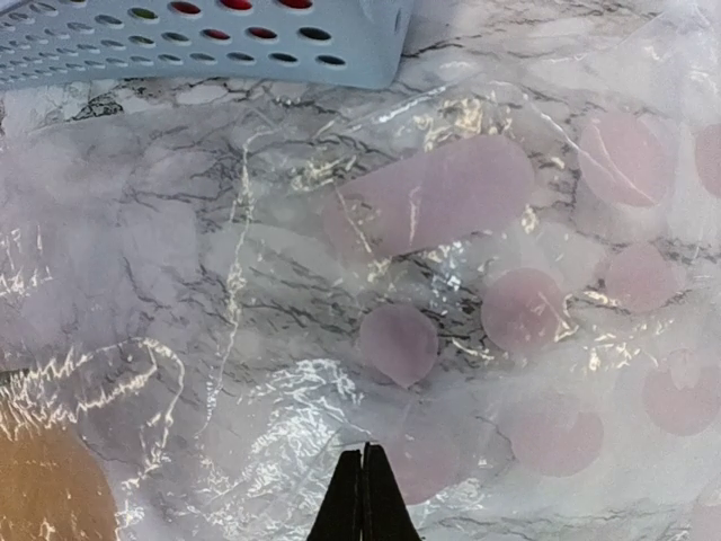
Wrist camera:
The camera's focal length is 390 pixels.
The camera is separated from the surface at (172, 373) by 13.6 centimeters.
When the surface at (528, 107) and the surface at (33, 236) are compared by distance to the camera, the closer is the surface at (528, 107).
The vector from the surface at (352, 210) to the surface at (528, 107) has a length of 6.8 centimeters.
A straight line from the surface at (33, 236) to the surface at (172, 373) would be 11.6 centimeters long.
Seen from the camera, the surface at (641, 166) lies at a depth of 10.2 centimeters.
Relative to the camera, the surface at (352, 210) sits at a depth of 12.2 centimeters.
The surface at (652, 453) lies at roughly 9.9 centimeters from the camera.
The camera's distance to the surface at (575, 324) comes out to 10.7 centimeters.
